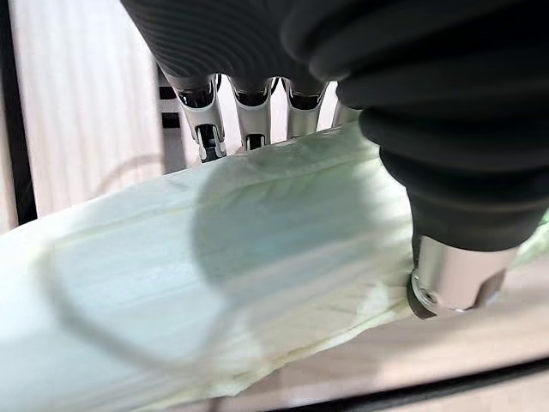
closer to camera (the spot at pixel (371, 145) vs the spot at pixel (70, 13)): the spot at pixel (371, 145)
the spot at pixel (171, 222) observed depth: 96 mm
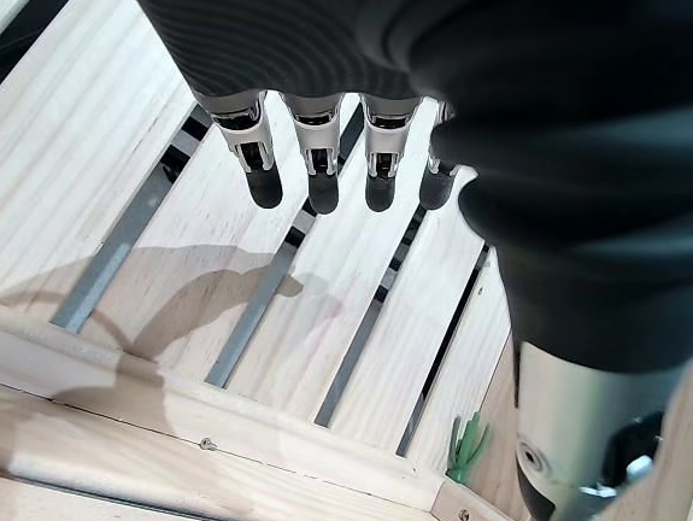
closer to camera (the spot at pixel (210, 414) vs the spot at pixel (417, 229)): the spot at pixel (210, 414)
the spot at pixel (569, 472) observed depth: 59 mm
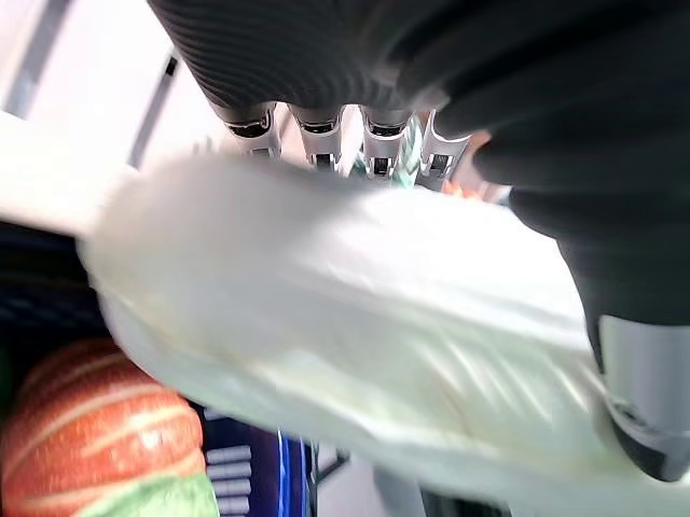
closer to camera (the spot at pixel (38, 442) vs the spot at pixel (487, 171)): the spot at pixel (487, 171)
the spot at pixel (380, 307) observed depth: 125 mm
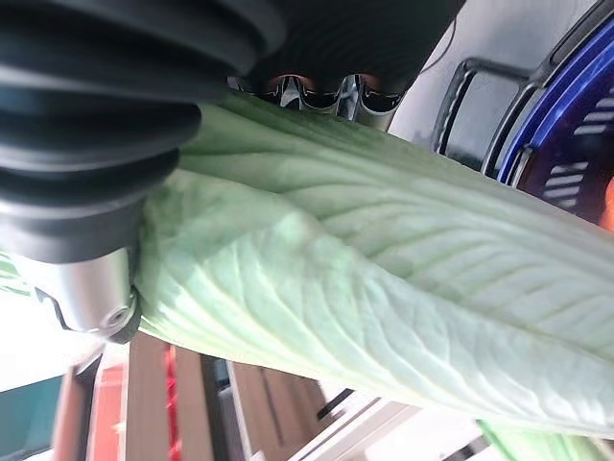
closer to camera (the spot at pixel (527, 84) vs the spot at pixel (281, 298)): the spot at pixel (281, 298)
the spot at pixel (414, 47) observed depth: 73 mm
